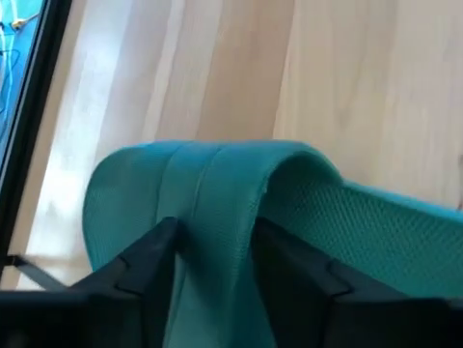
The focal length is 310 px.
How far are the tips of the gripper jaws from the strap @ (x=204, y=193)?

0.017 m away.

